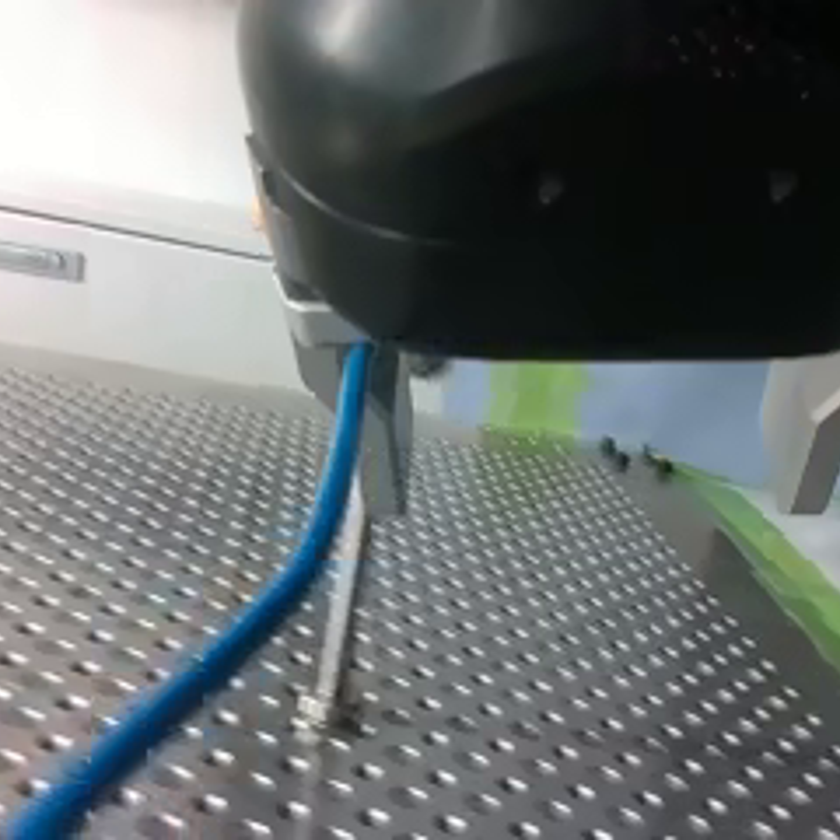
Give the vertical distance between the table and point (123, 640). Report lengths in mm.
About 0 millimeters.
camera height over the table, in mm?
About 159 millimeters.
